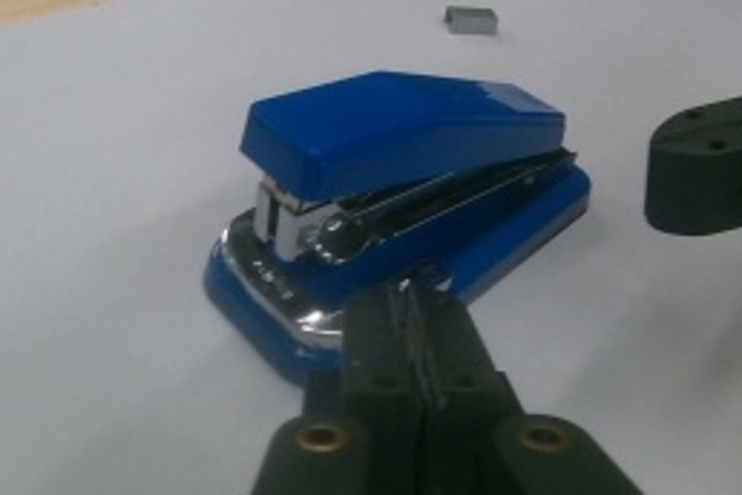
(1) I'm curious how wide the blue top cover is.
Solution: Approximately 2.7 centimetres.
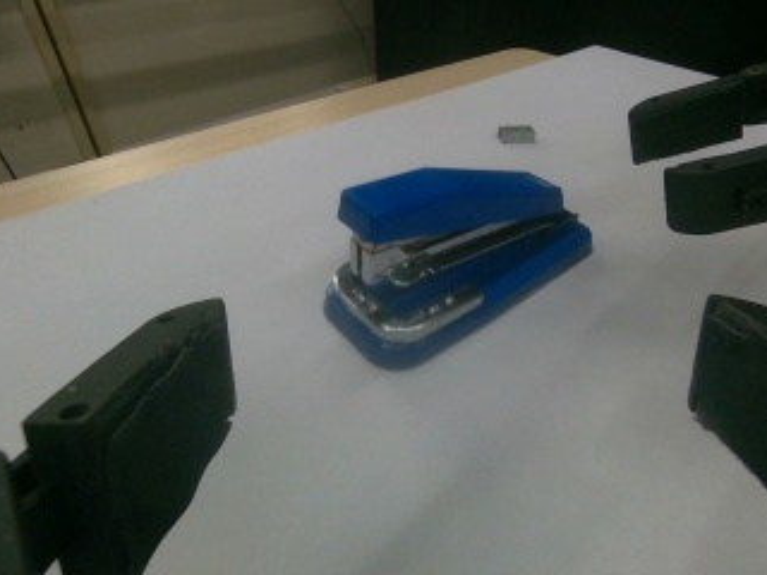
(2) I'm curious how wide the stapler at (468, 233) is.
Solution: Approximately 7.2 centimetres.
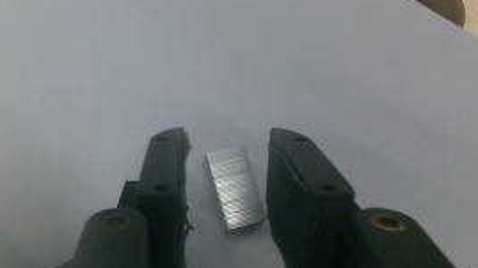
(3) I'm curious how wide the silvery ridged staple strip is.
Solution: Approximately 1.2 centimetres.
